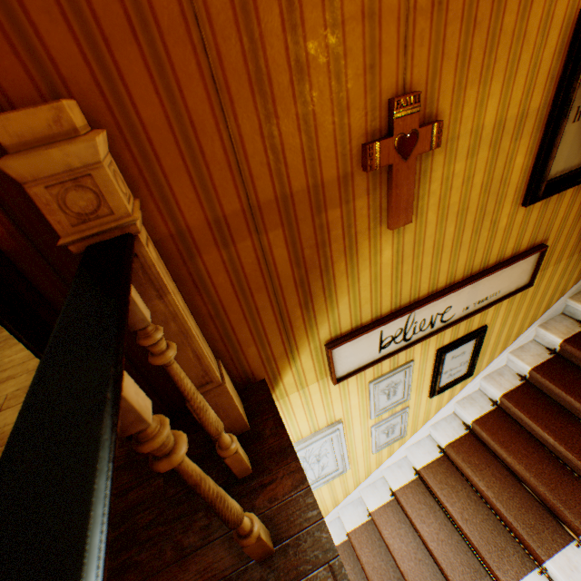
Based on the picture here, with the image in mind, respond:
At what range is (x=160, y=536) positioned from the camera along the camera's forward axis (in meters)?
1.34

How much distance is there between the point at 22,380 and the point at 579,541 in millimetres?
4859

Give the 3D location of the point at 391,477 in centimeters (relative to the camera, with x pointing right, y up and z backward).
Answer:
(124, -228, -355)

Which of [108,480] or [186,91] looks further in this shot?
[186,91]

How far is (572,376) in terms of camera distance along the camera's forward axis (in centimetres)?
292

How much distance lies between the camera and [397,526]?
132 inches

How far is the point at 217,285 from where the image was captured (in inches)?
56.3

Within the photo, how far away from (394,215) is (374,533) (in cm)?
390

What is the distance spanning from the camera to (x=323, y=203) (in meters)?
1.42

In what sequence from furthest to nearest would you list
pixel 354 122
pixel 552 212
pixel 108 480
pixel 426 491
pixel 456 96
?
pixel 426 491 > pixel 552 212 > pixel 456 96 > pixel 354 122 > pixel 108 480

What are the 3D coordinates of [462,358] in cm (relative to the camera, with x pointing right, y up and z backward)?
(170, -67, -287)

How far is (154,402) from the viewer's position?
1.66 meters

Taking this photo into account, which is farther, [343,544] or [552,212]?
[343,544]

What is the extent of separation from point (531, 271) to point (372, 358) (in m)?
1.61

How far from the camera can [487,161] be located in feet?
5.54

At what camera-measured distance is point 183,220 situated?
121 centimetres

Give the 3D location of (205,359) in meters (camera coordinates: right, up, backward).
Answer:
(-0.38, -0.31, -1.29)

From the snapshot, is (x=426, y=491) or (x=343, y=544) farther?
(x=343, y=544)

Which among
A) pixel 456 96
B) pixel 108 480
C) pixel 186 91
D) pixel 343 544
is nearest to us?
pixel 108 480

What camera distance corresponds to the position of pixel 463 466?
3094 mm

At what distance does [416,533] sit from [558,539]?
1309mm

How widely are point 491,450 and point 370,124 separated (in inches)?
141

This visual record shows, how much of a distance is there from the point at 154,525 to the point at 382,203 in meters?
1.95
